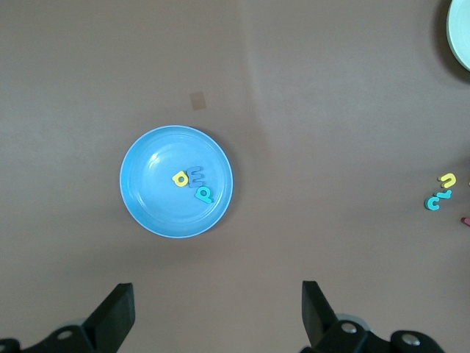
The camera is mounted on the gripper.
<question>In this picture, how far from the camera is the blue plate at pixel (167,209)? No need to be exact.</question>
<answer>52cm</answer>
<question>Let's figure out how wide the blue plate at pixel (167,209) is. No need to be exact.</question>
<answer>20cm</answer>
